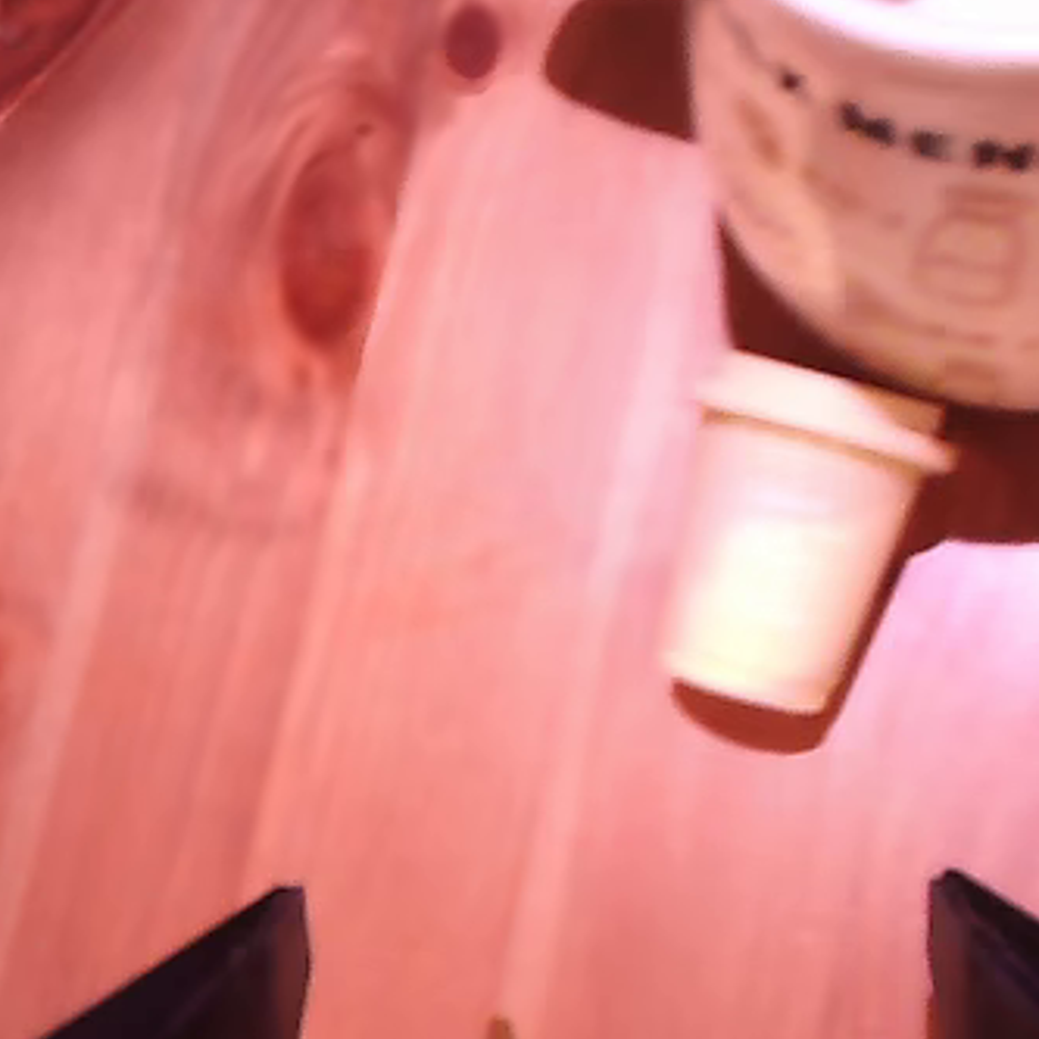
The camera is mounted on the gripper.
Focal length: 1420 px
To slide the capsule at (797,535) away from the centre of the photo, which side of it should I push, left or right?
=> Left.
The capsule at (797,535) would fall on which page of a book spread, left or right, if the image is printed mirrored?
=> Left.
